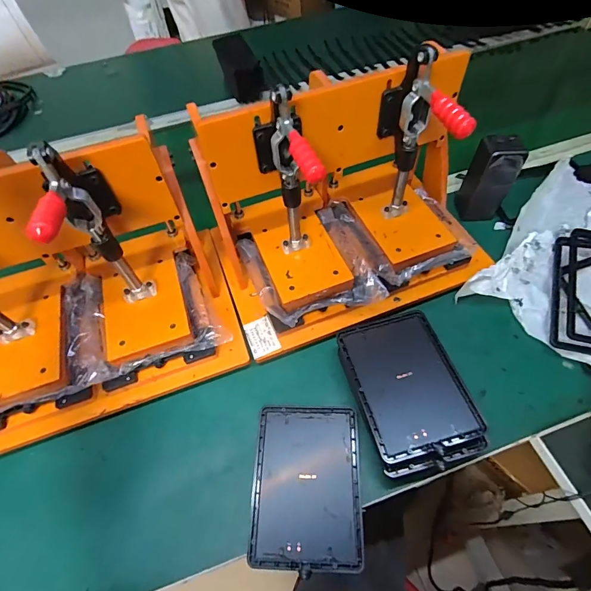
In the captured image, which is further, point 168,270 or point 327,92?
point 168,270

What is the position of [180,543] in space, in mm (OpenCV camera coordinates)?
(-154, 331, 484)

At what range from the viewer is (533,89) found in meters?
1.084

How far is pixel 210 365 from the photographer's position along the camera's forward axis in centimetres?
47.9

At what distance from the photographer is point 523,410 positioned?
449 millimetres

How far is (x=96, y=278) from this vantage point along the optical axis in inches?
20.31

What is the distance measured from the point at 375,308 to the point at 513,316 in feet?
0.636

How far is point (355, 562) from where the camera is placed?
0.365 metres

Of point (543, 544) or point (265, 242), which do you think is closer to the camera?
point (265, 242)

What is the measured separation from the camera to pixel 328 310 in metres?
0.505

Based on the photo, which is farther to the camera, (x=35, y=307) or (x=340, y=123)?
(x=35, y=307)

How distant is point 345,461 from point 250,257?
30.3 centimetres

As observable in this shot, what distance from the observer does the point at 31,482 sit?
1.485 feet

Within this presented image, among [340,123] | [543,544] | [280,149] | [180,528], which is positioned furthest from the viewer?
[543,544]

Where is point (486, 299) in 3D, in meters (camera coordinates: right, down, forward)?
(0.275, 0.006, 0.523)

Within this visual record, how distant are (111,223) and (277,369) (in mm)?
273

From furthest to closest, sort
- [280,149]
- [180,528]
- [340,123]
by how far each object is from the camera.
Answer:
1. [180,528]
2. [340,123]
3. [280,149]

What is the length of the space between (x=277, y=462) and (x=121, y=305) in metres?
0.284

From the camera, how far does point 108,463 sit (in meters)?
0.463

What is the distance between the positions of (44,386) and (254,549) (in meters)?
0.310

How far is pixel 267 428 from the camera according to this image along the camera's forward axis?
0.443 m

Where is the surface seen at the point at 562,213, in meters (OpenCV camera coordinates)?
(0.423, -0.130, 0.577)

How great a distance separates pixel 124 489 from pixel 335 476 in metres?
0.280
